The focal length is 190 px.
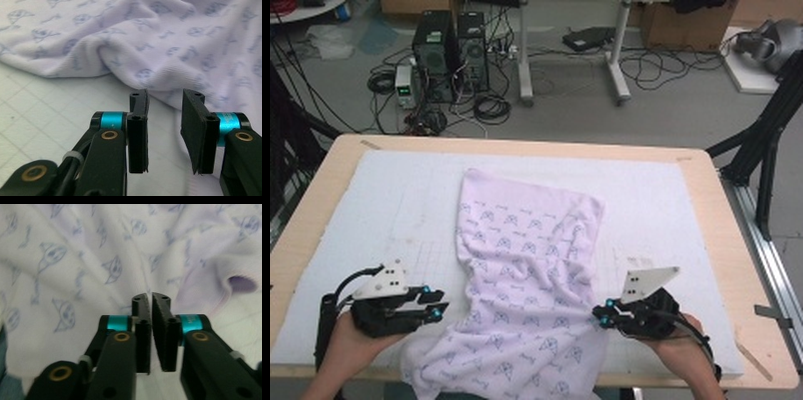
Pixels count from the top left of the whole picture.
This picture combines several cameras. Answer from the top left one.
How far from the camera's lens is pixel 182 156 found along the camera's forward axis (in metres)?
0.149

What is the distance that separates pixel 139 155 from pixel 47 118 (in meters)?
0.113

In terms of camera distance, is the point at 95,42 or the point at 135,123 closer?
the point at 135,123

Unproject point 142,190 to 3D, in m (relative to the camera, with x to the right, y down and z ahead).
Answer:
(0.008, 0.066, 0.136)

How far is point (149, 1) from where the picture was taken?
0.812 ft

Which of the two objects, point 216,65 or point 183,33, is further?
point 183,33

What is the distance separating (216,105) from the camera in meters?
0.172

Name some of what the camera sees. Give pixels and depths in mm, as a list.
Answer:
- cloth [207, 39]: 211 mm

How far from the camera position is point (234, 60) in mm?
207

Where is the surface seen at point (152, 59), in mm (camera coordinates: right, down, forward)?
(23, -40, 195)

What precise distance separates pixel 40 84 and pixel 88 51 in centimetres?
5.6

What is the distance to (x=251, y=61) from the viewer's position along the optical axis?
203 millimetres

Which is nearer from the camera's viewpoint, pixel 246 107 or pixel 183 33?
pixel 246 107

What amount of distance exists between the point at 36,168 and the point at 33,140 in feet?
0.356

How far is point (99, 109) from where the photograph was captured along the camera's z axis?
6.79 inches

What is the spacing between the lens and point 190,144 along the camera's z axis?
0.091 metres

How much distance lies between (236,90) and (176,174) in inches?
4.10

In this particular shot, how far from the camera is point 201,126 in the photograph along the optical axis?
7.7cm
